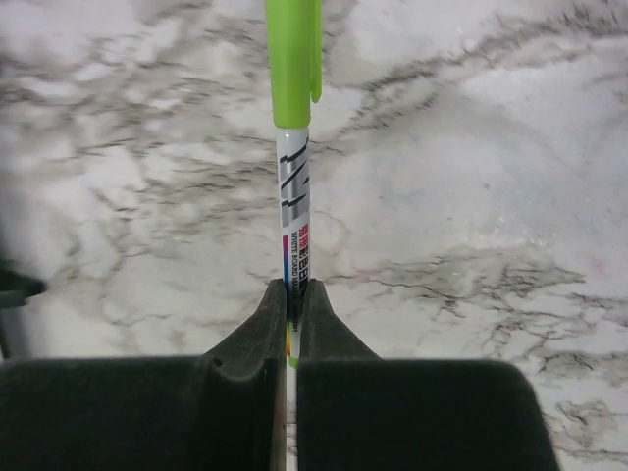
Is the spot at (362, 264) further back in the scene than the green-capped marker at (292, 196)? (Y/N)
Y
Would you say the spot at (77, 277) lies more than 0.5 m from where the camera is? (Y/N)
N
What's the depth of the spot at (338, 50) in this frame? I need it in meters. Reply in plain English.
Seen from the camera, the spot at (338, 50) lies at a depth of 0.188 m.
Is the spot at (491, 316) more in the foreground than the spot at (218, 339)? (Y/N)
Y
